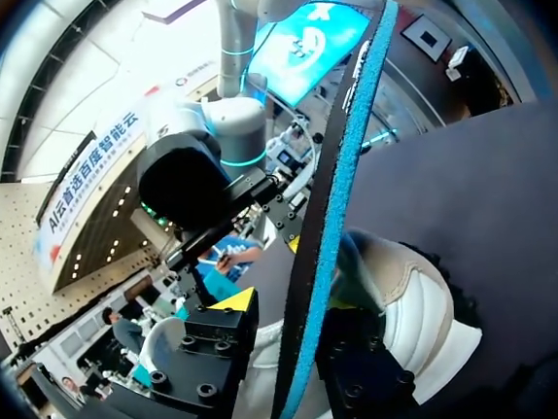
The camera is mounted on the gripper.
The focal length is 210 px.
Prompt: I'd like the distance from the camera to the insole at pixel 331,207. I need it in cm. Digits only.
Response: 5.4

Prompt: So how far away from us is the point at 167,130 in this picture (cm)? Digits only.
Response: 21.1

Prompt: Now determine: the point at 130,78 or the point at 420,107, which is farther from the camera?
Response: point at 130,78

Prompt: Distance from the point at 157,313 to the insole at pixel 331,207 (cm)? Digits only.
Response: 622.8

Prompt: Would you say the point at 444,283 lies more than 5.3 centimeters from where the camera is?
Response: yes

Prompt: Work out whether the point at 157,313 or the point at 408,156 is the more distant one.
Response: point at 157,313

